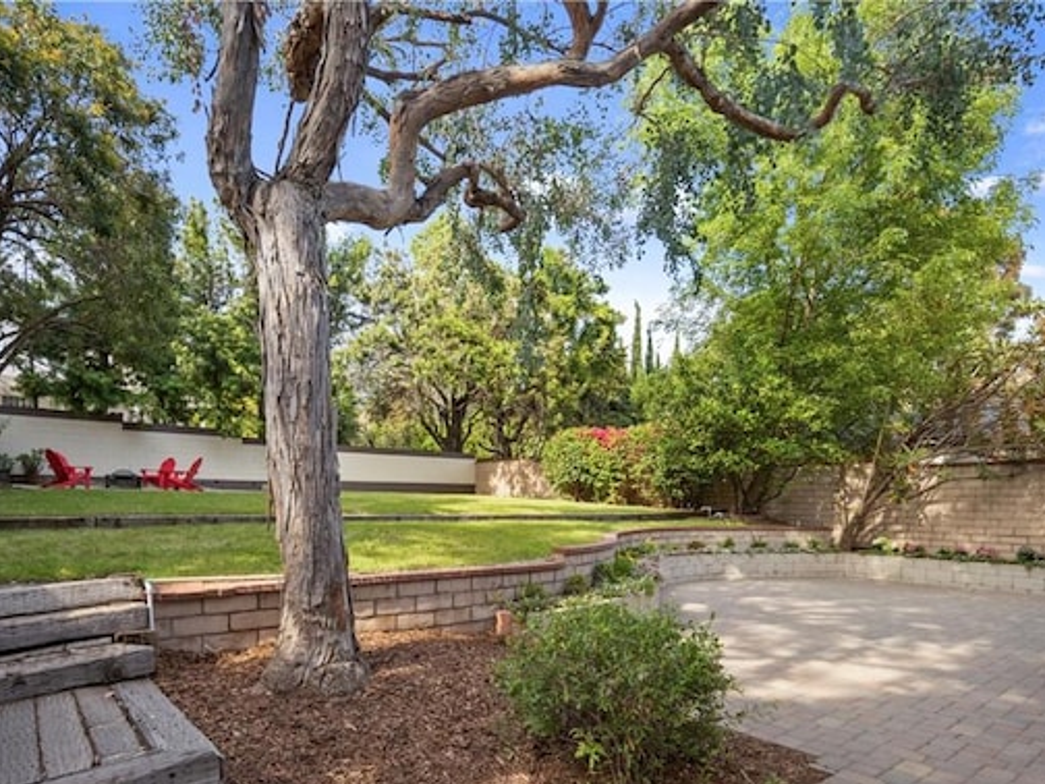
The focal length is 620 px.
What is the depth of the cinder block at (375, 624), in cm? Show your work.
Endpoints: (354, 625), (395, 623)
Physical span ≈ 26.5 cm
Apparent span = √((395 - 354)² + (625 - 623)²) = 41 px
Distance = focal length × physical span / apparent span = 620 × 26.5 / 41 = 400.7 cm
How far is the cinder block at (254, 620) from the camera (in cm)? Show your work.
Endpoints: (230, 619), (279, 619)
Physical span ≈ 28.2 cm
Apparent span = 279 - 230 = 49 px
Distance = focal length × physical span / apparent span = 620 × 28.2 / 49 = 356.8 cm
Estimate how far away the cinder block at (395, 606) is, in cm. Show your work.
Endpoints: (372, 609), (414, 605)
Physical span ≈ 27.5 cm
Apparent span = √((414 - 372)² + (609 - 605)²) = 42 px
Distance = focal length × physical span / apparent span = 620 × 27.5 / 42 = 406.0 cm
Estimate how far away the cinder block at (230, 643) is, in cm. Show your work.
Endpoints: (202, 644), (259, 640)
Physical span ≈ 32.1 cm
Apparent span = √((259 - 202)² + (644 - 640)²) = 57 px
Distance = focal length × physical span / apparent span = 620 × 32.1 / 57 = 349.2 cm
